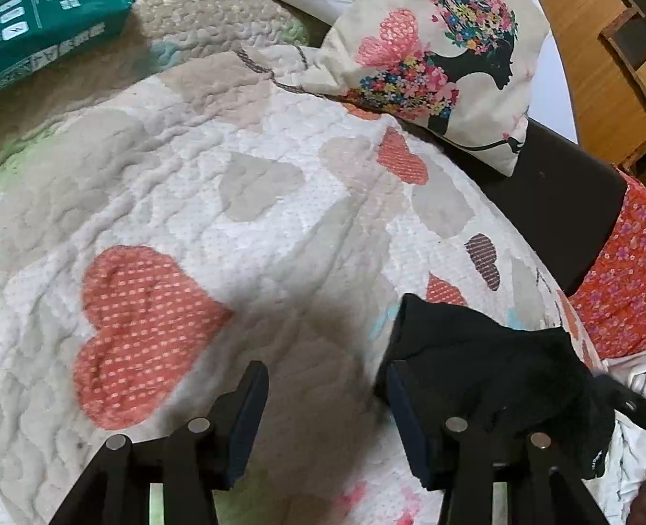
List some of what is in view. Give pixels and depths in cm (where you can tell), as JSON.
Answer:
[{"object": "black pants", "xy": [496, 365]}, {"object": "teal package", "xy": [27, 30]}, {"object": "floral cushion", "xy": [439, 64], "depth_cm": 27.5}, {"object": "heart-print quilt", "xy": [232, 198], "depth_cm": 18.6}]

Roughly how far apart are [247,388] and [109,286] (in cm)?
9.2

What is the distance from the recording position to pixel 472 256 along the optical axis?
0.31m

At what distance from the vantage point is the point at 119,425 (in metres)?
0.09

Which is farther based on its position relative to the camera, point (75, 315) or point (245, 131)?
point (245, 131)

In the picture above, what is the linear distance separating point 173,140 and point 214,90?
0.241ft

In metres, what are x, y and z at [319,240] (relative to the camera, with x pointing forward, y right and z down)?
(0.189, -0.002, -0.014)

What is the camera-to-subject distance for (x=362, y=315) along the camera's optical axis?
0.20 meters

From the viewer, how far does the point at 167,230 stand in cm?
15.2

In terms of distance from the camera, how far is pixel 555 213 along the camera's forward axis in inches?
16.97

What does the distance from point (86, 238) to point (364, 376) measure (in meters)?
0.18

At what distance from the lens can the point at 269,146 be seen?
0.23m

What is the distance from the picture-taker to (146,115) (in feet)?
0.51

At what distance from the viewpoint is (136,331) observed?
0.390 feet

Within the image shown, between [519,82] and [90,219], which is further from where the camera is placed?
[519,82]

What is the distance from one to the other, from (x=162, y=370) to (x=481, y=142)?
449mm

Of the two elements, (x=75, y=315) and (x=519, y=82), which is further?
(x=519, y=82)

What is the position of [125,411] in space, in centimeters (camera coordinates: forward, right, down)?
(9.8, -9.1, 6.5)
